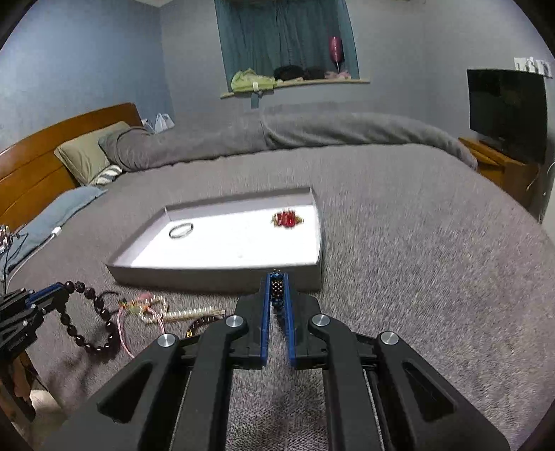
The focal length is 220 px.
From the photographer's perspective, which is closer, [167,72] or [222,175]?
[222,175]

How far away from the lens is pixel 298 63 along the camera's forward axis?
2234 mm

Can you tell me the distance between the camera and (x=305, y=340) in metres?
0.07

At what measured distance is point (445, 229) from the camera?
9.22 inches

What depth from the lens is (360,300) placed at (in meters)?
0.18

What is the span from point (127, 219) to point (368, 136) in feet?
2.63

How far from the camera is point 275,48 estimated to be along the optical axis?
7.027 ft

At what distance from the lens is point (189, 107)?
217.9 cm

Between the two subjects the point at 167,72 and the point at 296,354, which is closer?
the point at 296,354

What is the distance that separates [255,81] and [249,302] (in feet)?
7.99

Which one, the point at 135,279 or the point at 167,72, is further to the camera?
the point at 167,72

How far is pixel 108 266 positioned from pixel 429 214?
1.563 feet

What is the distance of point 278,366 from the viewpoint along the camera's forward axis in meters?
0.15

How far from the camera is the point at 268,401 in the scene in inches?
5.08

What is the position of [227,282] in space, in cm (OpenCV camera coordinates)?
(-5.0, 5.7, 21.2)

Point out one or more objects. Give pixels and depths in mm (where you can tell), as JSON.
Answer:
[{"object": "thin beaded bracelet", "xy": [277, 291]}, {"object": "silver bangle", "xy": [180, 231]}, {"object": "tray", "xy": [220, 278], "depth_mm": 210}, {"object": "bed", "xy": [419, 258], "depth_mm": 206}]

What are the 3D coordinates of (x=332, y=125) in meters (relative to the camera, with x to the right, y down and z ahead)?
(0.198, -0.359, 0.714)

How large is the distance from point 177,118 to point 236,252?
2.66 m
